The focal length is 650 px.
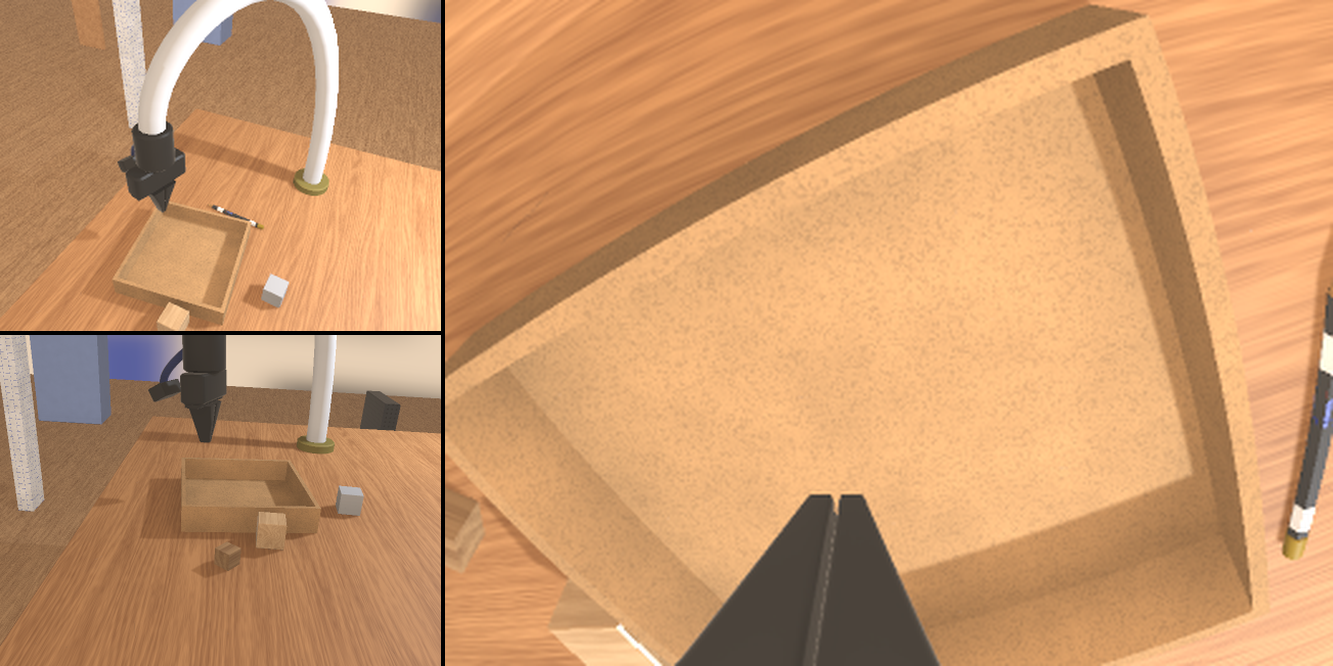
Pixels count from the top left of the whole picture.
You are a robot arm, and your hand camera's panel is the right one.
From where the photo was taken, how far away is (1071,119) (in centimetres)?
15.3

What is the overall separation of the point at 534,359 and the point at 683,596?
111 mm

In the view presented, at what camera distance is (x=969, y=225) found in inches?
6.65

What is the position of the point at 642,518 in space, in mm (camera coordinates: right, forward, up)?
(-96, 233, -72)

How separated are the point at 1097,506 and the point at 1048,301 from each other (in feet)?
0.29

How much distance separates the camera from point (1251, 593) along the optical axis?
0.19 m

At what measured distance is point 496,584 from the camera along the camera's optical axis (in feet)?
0.90

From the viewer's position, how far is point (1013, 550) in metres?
0.23

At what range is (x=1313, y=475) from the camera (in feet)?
0.67

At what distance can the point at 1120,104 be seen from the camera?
0.440ft

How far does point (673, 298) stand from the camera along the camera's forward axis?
183 mm

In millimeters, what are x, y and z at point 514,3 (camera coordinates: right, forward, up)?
(-102, 140, 90)
